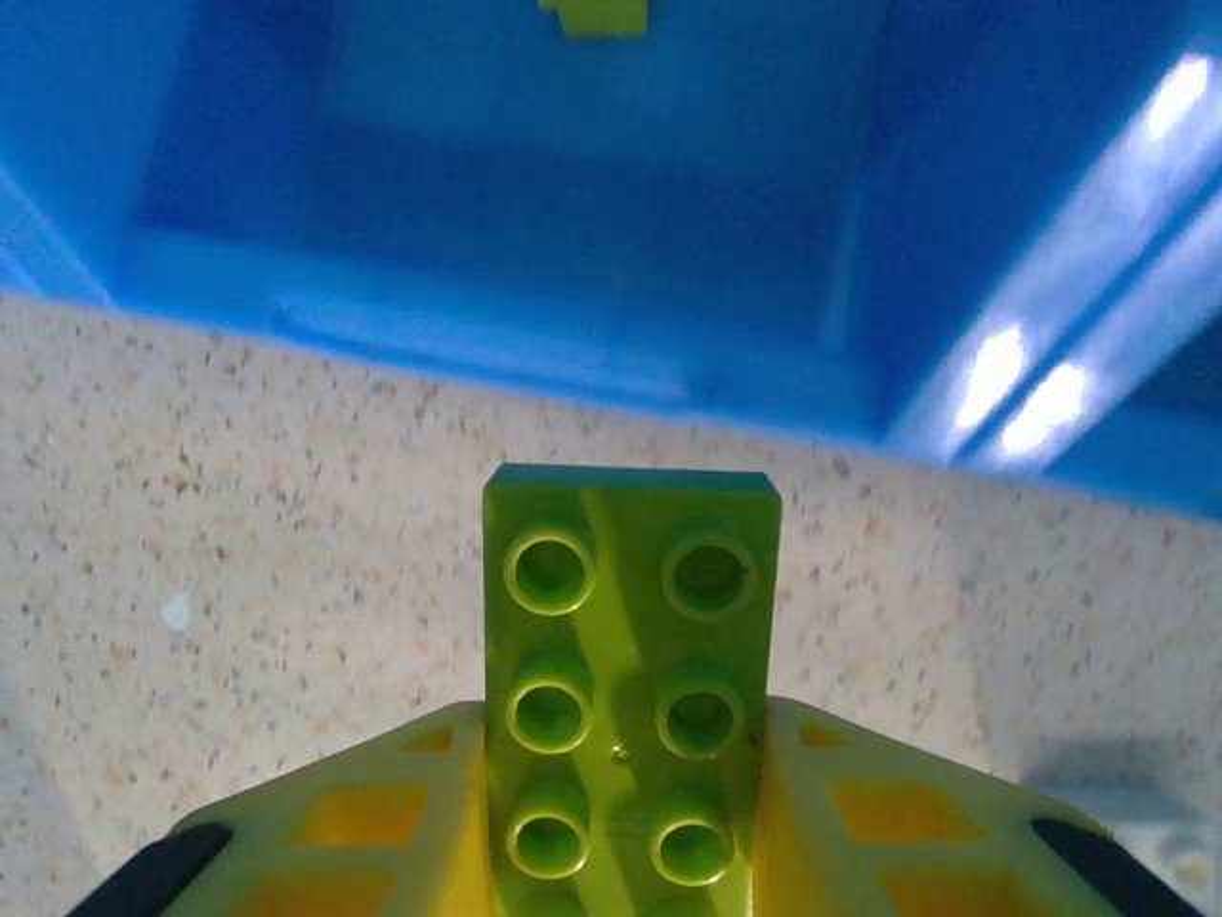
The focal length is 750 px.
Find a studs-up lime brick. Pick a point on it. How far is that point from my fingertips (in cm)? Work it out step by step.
Where the fingertips would meet: at (624, 744), depth: about 9.3 cm
Studs-up lime brick: at (631, 581), depth: about 8.0 cm
Ahead = object depth - fingertip depth = 8.0 - 9.3 = -1.3 cm
Right of the fingertips: about 0.0 cm
Down from the fingertips: about -2.2 cm
Distance = sqrt(ahead^2 + right^2 + down^2) = sqrt((-1.3)^2 + 0.0^2 + (-2.2)^2) = 2.6 cm
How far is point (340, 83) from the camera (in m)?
0.172
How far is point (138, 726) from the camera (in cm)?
18.7
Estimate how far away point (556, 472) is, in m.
0.083
